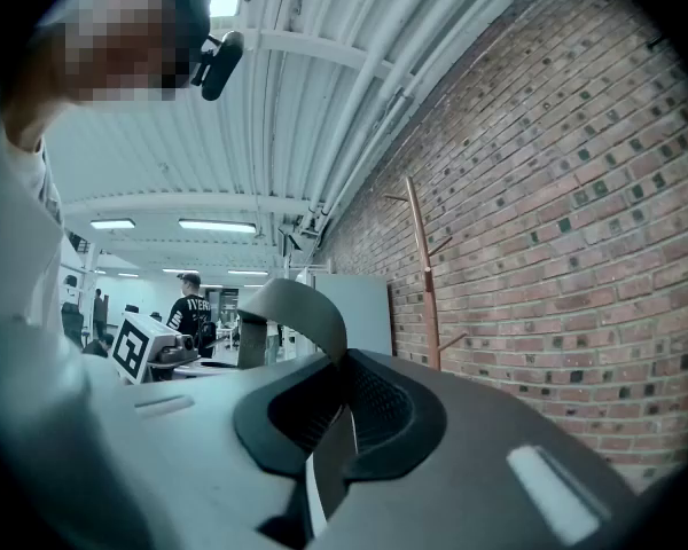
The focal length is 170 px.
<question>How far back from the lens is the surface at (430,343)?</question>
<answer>17.4 inches.</answer>
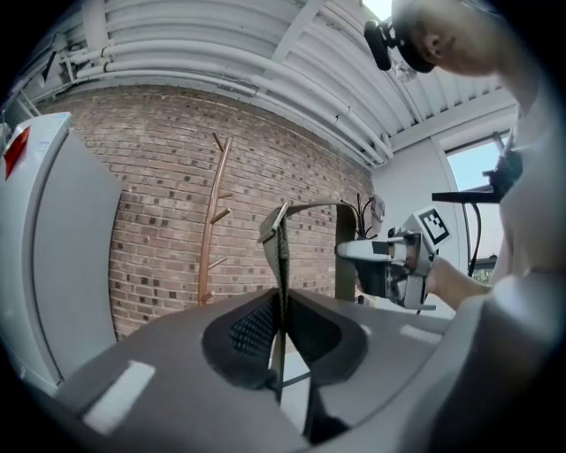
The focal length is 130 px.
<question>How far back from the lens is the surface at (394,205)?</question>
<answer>59.1 inches.</answer>
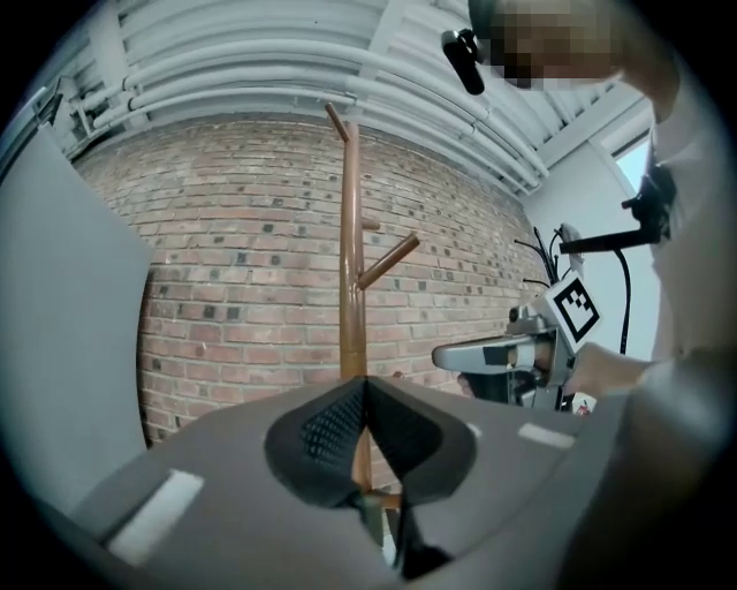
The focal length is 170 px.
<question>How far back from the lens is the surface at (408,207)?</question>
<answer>30.0 inches.</answer>
